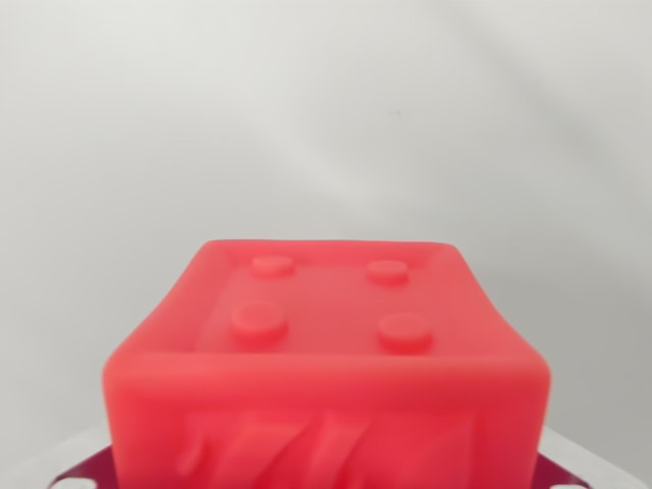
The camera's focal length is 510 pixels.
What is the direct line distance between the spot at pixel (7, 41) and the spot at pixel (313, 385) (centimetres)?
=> ~16.3 cm
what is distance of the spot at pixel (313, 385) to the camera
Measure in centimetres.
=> It's roughly 6.5 cm from the lens.
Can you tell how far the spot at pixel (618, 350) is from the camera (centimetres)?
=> Looks like 19.7 cm.
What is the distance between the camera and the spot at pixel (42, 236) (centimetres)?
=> About 18.2 cm.
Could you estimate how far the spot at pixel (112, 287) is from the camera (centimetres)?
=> Around 18.7 cm.
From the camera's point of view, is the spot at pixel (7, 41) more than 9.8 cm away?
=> yes
